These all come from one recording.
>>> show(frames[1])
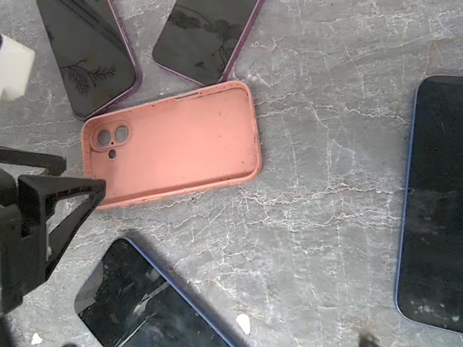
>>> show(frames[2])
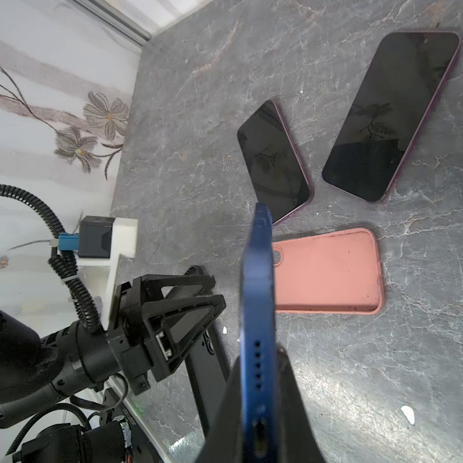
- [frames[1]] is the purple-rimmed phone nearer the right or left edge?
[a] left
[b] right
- [a]
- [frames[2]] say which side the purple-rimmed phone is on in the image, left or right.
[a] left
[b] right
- [b]
